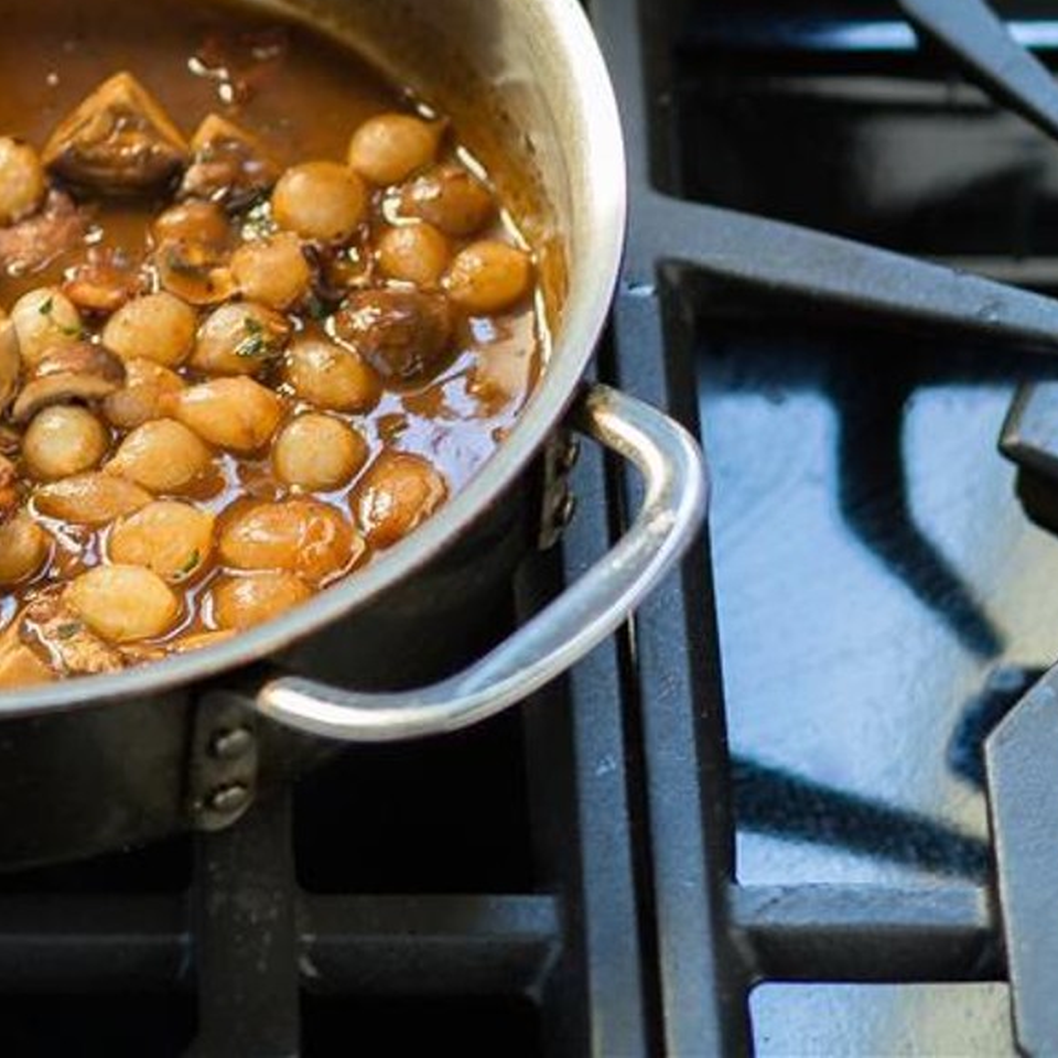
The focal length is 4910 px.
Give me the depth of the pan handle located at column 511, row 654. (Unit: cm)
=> Roughly 89.4cm.
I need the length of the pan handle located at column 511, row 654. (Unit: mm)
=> It measures roughly 111mm.
